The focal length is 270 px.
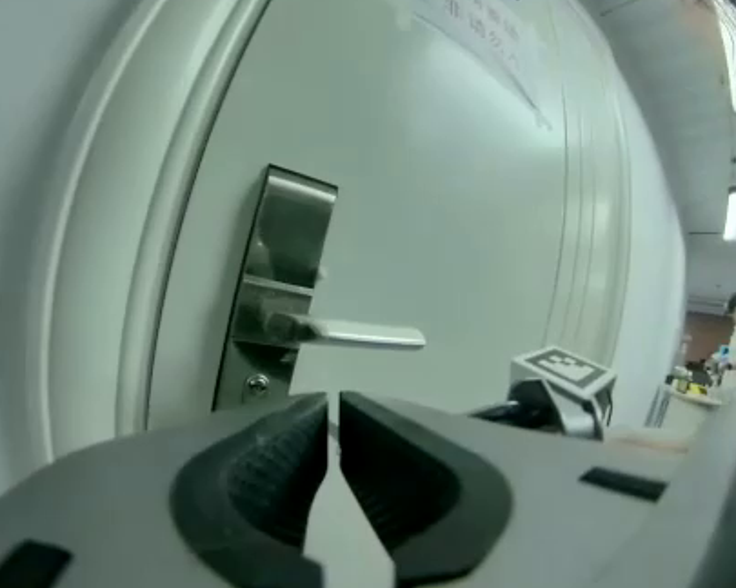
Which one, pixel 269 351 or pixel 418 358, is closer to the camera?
pixel 269 351

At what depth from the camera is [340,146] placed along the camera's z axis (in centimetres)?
24.2

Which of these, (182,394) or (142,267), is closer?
(142,267)

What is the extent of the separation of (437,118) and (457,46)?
14.5 centimetres

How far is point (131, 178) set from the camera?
0.510ft

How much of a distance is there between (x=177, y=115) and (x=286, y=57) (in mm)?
122

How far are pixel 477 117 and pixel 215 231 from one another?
0.359 meters

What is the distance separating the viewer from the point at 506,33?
0.341 meters

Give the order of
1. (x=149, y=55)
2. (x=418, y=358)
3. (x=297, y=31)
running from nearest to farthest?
(x=149, y=55) → (x=297, y=31) → (x=418, y=358)

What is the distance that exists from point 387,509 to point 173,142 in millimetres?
275

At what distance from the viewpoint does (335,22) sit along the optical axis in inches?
8.45

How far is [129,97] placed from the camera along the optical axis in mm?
135

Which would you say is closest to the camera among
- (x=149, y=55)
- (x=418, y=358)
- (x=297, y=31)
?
(x=149, y=55)

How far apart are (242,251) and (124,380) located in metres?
0.157

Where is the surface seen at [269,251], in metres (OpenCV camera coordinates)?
(-0.082, -0.035, 0.217)

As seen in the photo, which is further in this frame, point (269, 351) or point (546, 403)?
point (269, 351)

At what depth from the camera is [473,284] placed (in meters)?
0.351

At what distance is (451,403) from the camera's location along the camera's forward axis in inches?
14.52

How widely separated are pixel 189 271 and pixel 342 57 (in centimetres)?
26.7

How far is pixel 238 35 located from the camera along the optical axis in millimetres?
175

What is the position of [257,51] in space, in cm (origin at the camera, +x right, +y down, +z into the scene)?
(-10.0, -23.0, 18.7)

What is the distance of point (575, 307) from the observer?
518 mm

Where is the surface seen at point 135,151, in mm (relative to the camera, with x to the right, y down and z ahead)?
(-182, -110, 152)
